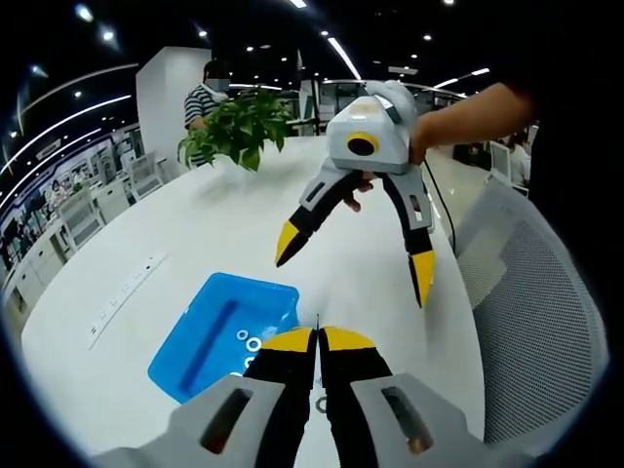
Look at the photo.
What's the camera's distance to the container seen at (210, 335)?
21.6 cm
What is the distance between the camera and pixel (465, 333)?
19.4 cm
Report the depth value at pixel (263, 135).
57.0 cm
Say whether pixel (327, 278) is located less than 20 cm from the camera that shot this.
no
